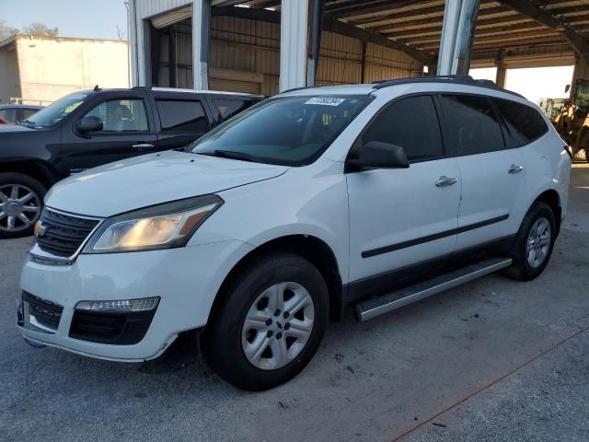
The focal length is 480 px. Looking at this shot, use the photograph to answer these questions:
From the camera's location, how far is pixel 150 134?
245 inches

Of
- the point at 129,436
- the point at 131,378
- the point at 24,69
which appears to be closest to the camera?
the point at 129,436

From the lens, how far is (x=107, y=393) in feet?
8.75

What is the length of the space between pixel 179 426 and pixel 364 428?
3.04ft

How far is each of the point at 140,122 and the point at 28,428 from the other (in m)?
4.57

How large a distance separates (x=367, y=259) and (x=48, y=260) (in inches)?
71.3

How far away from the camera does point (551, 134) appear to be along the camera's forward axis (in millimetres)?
4684

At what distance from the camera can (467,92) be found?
12.8 ft

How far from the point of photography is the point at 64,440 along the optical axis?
228cm

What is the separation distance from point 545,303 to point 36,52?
32.4 meters

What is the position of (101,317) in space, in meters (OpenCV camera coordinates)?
(-0.92, 0.46, 2.30)

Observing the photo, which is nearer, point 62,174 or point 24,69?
point 62,174

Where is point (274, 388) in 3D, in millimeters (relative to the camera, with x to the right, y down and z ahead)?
(-112, 949, 2738)

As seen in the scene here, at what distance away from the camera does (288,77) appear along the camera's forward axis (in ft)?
33.0

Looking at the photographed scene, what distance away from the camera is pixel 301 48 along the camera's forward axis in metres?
9.69

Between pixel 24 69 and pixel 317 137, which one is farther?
pixel 24 69

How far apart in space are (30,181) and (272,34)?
17838mm

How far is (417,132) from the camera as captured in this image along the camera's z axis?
3.43 metres

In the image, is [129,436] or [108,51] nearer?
[129,436]

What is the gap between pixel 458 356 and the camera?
10.4 ft

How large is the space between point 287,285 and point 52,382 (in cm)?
147

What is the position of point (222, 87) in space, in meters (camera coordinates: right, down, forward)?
(-3.22, -5.93, 21.47)

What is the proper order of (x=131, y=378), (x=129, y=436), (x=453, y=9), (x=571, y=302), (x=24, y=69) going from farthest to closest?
1. (x=24, y=69)
2. (x=453, y=9)
3. (x=571, y=302)
4. (x=131, y=378)
5. (x=129, y=436)
